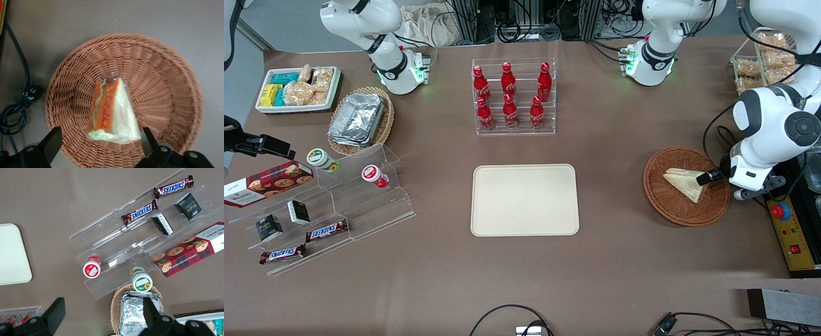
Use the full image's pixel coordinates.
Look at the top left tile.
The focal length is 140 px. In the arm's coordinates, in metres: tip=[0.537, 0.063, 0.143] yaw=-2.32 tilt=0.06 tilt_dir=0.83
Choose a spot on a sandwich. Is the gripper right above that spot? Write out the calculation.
Sandwich: pixel (113, 110)
Spot straight below the gripper: (104, 122)
Error right in the picture ≈ 0.011 m
Error up in the picture ≈ 0.010 m
Picture right, in the arm's axes = (cos(yaw), sin(yaw)) = (cos(-2.32), sin(-2.32)) = (-0.681, -0.732)
Picture up, in the arm's axes = (-sin(yaw), cos(yaw)) = (0.732, -0.681)
Move = error right * picture right + error up * picture up = 0.011 * (-0.681, -0.732) + 0.010 * (0.732, -0.681) = (0.000, -0.015) m
Target = tip + move = (0.537, 0.063) + (0.000, -0.015) = (0.537, 0.048) m
Distance to move = sqrt(0.000^2 + (-0.015)^2) = 0.015 m
Lined up (within 0.02 m)? 0.015 < 0.02, so yes
